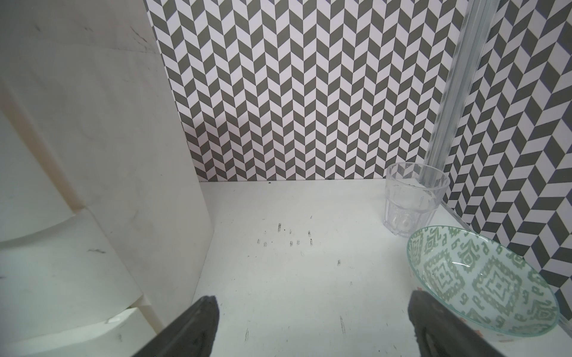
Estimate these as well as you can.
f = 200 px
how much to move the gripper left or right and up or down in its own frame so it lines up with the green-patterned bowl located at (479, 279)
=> Shift 0.201 meters to the right and 0.100 meters down.
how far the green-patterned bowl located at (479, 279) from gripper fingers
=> 0.243 meters away.
